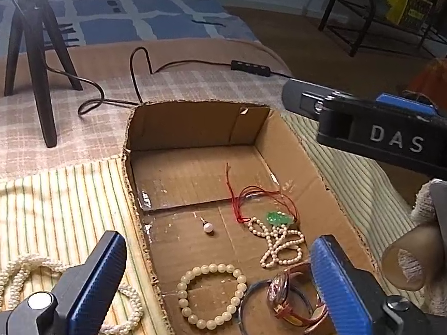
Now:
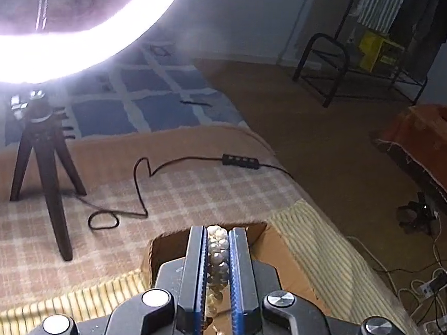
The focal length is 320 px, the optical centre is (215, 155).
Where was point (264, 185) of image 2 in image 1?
[274, 90]
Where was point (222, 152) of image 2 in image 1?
[231, 59]
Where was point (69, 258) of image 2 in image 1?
[52, 145]
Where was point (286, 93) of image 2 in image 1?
[311, 41]
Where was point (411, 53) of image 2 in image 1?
[439, 9]
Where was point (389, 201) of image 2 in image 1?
hidden
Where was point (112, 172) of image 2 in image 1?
[110, 69]
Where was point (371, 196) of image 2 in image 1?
hidden
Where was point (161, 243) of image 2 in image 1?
[146, 115]
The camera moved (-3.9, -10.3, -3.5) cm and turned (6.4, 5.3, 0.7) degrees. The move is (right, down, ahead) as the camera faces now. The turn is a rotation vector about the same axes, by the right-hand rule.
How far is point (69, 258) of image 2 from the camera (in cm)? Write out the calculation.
Same point in image 1: (52, 145)
Lens distortion: too large to triangulate
Depth: about 35.2 cm
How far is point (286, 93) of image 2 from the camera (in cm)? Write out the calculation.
Same point in image 1: (311, 41)
Lens distortion: too large to triangulate
Depth: about 186.4 cm
